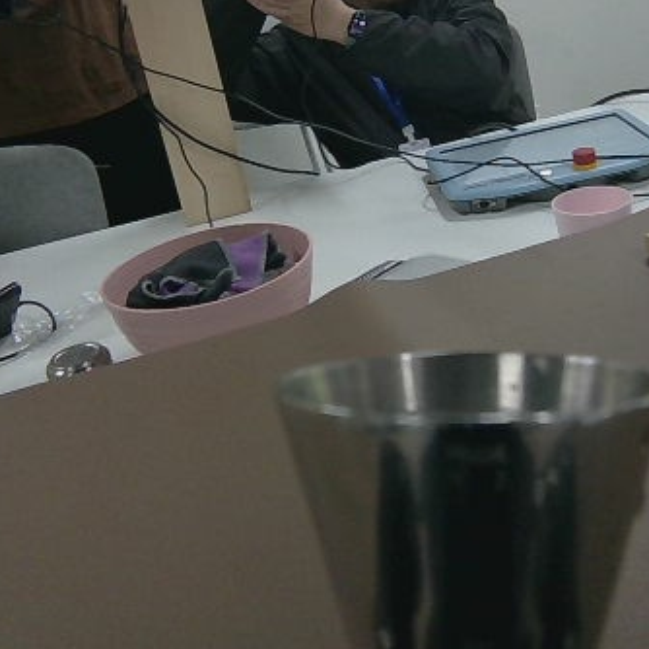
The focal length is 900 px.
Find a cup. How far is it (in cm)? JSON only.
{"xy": [471, 480], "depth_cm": 15.8}
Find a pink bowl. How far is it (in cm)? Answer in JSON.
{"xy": [150, 329], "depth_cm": 74.9}
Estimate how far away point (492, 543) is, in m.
0.159
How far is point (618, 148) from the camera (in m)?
1.166
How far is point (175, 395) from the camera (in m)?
0.595
